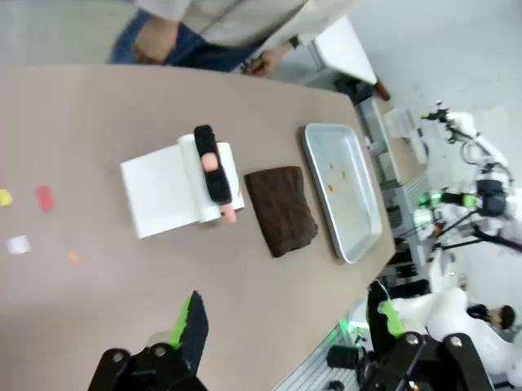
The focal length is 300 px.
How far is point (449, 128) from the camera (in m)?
1.598
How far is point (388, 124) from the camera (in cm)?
194.5
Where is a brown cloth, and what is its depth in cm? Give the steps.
Pixel: (289, 227)
Endpoints: (270, 168), (296, 248)
Size in the image = sqrt((296 - 270)^2 + (248 - 168)^2) = 84 px
Real size: about 16.4 cm
Distance from the camera = focal length * real size / size in the image = 300 * 16.4 / 84 = 58.6 cm
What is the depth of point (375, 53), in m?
3.522
